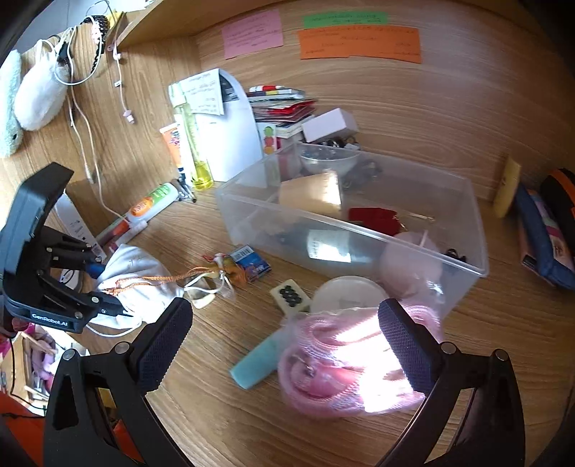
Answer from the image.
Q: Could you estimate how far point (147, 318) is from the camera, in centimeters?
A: 17.2 cm
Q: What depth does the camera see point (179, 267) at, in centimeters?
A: 25.4 cm
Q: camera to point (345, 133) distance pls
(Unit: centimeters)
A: 32.2 cm
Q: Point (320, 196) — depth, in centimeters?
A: 22.6 cm
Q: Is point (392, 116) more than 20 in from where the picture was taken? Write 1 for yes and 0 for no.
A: 0
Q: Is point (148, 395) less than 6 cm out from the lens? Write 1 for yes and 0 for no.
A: 0
